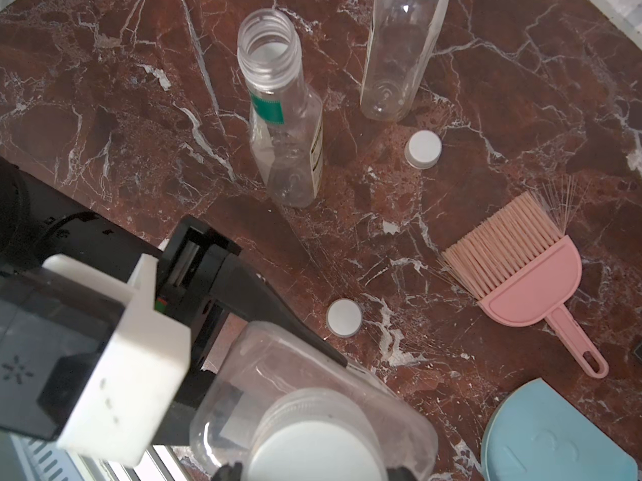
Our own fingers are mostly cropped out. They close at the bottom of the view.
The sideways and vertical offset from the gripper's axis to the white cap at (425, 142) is 129 mm right and 50 mm up.
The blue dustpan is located 391 mm from the end effector's fingertips.
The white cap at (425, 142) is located 390 mm from the end effector's fingertips.
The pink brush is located 372 mm from the end effector's fingertips.
